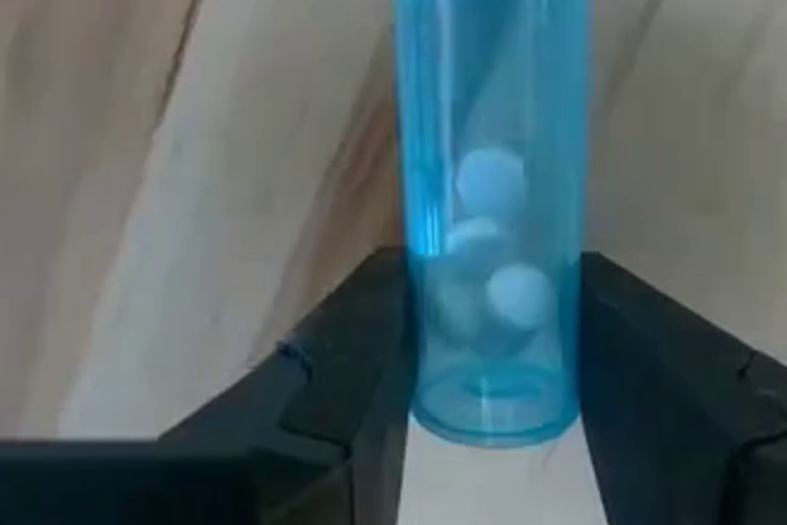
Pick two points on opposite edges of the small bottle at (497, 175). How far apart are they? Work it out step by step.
Actual size ≈ 2.2 cm
Edge pixels: (404, 175), (584, 175)
Size in the image = 584 − 404 = 180 px
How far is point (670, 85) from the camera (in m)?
0.109
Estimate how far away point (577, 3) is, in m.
0.091
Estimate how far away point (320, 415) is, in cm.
6.2
